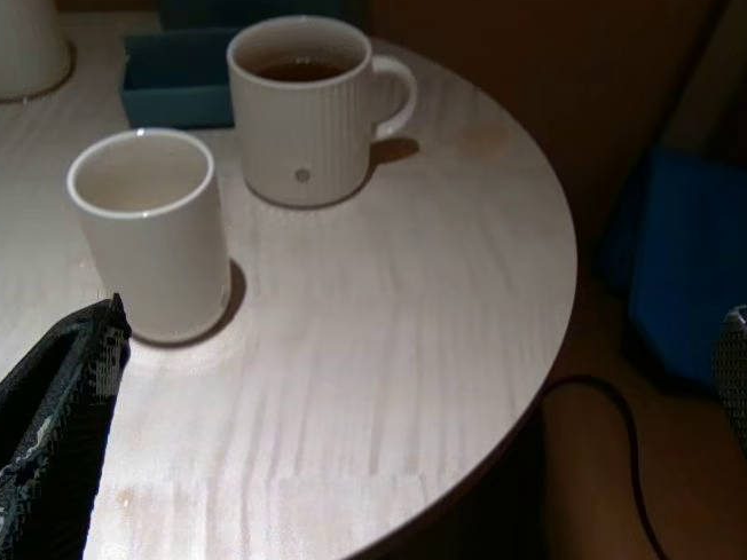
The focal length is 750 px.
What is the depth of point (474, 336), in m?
0.420
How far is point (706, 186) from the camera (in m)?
0.707
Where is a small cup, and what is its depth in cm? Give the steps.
Position in the image: (139, 179)
Edge pixels: (125, 133), (200, 335)
Span in pixels = √((200 − 125)² + (335 − 133)²) = 215 px
Physical span ≈ 11.4 cm
Distance from the camera = focal length × physical span ÷ span in pixels = 750 × 11.4 ÷ 215 = 39.8 cm
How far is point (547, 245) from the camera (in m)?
0.463
